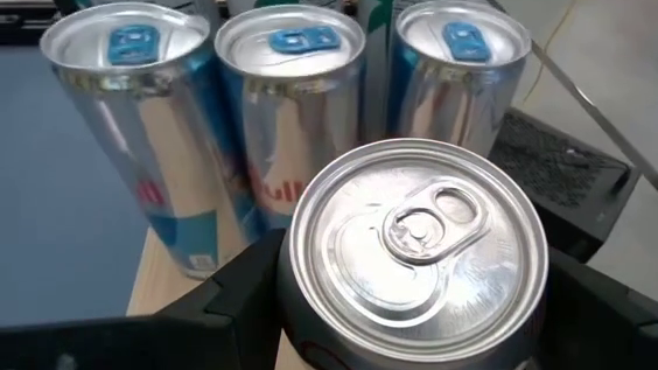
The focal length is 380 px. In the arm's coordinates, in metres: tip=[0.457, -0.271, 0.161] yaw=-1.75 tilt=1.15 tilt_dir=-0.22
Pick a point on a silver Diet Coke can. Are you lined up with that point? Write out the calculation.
Silver Diet Coke can: pixel (414, 245)
Spot straight below the gripper: (411, 258)
Gap right in the picture ≈ -0.005 m
Gap up in the picture ≈ -0.014 m (as if seen from straight overhead; perspective puts the point's pixel above the landing spot)
Picture right, in the arm's axes = (cos(yaw), sin(yaw)) = (cos(-1.75), sin(-1.75)) = (-0.178, -0.984)
Picture up, in the arm's axes = (-sin(yaw), cos(yaw)) = (0.984, -0.178)
Move = gap right × picture right + gap up × picture up = -0.005 × (-0.178, -0.984) + (-0.014) × (0.984, -0.178) = (-0.013, 0.007) m
New position = tip + move = (0.457, -0.271) + (-0.013, 0.007) = (0.444, -0.264) m
Distance to move = √((-0.013)² + 0.007²) = 0.015 m
Lined up (within 0.02 m)? 0.015 < 0.02, so yes
